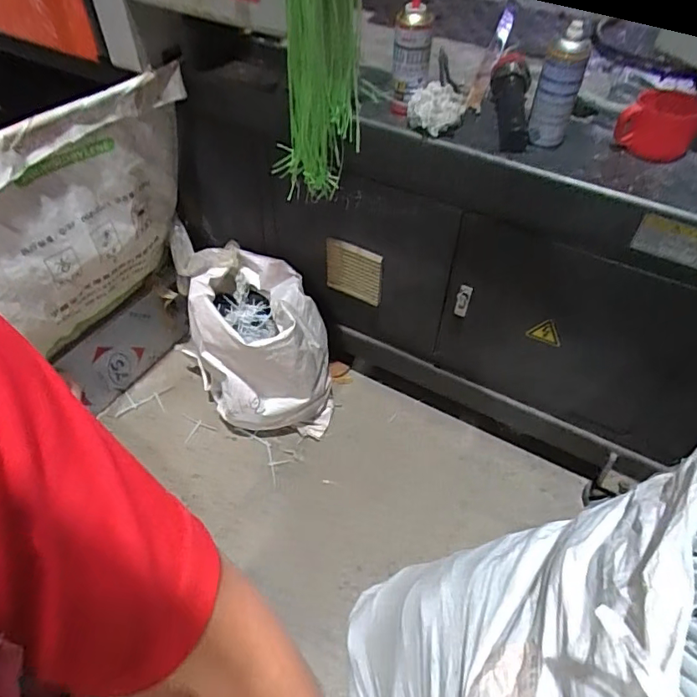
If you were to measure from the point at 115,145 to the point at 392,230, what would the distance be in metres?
0.625

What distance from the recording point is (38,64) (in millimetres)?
1210

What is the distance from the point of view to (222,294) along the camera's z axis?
1452mm

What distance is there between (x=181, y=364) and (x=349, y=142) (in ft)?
2.943

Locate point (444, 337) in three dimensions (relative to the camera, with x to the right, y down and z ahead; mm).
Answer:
(245, -28, 1355)

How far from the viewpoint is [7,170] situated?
0.970 meters

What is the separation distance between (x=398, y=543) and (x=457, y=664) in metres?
0.639

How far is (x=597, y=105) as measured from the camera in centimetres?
92.0

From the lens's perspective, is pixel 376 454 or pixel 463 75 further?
pixel 376 454

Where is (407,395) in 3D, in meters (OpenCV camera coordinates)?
(0.166, 0.133, 1.508)

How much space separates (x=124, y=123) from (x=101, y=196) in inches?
6.41

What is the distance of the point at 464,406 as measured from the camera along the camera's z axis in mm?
1385

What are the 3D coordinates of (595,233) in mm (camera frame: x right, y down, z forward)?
(407, -189, 876)

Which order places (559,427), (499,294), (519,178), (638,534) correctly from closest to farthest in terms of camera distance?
1. (638,534)
2. (519,178)
3. (499,294)
4. (559,427)

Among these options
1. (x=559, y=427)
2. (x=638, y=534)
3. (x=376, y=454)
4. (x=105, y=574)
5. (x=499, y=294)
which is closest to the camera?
(x=105, y=574)

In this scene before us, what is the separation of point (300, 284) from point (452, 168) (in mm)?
525

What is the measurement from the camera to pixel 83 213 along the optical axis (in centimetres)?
114.3

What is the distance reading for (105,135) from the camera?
3.645 feet

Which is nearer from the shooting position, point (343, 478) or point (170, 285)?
point (343, 478)

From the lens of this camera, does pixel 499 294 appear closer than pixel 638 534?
No

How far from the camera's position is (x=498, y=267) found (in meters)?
1.093

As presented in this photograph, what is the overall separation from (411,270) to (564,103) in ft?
1.775

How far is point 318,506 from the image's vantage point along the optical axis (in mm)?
1329
